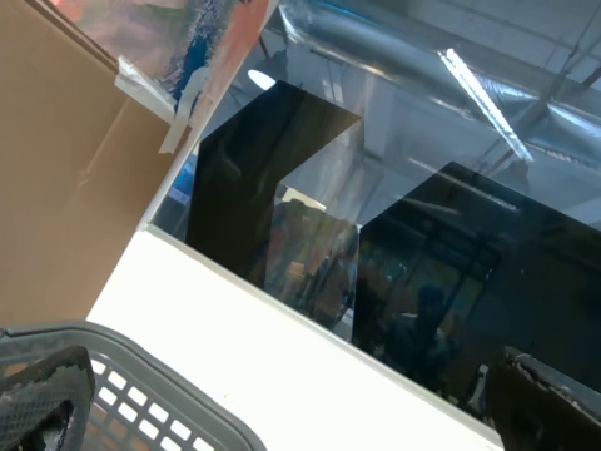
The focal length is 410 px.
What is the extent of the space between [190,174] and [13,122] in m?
0.425

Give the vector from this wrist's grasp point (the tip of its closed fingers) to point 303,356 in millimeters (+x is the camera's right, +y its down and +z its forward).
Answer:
(9, 222, 700)

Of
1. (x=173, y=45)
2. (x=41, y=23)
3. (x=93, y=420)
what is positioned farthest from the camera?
(x=173, y=45)

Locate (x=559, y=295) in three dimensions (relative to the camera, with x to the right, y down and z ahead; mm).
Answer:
(482, 130, 769)

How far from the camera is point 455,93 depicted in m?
0.873

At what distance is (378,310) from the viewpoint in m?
0.804

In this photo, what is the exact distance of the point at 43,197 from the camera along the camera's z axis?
57.4 cm

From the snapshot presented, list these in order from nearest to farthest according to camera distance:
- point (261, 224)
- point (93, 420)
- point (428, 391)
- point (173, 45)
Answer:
point (93, 420) → point (173, 45) → point (428, 391) → point (261, 224)

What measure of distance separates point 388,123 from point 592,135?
0.413 metres

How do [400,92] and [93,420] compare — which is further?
[400,92]

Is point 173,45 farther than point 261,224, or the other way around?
point 261,224

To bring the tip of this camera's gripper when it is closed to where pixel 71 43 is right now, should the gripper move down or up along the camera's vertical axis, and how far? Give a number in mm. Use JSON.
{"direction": "up", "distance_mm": 261}

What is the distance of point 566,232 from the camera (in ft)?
2.585

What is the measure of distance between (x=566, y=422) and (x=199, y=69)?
2.601ft

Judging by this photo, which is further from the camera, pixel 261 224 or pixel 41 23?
pixel 261 224

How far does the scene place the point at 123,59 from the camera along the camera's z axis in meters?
0.582

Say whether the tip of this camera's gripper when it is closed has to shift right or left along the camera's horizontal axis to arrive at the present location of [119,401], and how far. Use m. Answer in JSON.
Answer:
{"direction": "left", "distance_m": 0.225}

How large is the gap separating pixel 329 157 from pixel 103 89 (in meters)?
0.449

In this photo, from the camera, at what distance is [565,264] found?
777 millimetres

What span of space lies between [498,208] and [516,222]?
4.1 centimetres

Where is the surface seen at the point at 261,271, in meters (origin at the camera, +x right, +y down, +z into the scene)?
(-0.083, 0.095, 0.843)

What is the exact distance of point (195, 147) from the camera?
0.882 meters

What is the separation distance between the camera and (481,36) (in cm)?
94.5

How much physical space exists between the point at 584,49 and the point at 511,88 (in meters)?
0.168

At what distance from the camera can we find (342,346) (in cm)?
79.3

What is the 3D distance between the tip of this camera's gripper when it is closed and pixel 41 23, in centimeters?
52.9

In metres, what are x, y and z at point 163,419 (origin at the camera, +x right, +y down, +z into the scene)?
(-0.169, 0.238, 0.491)
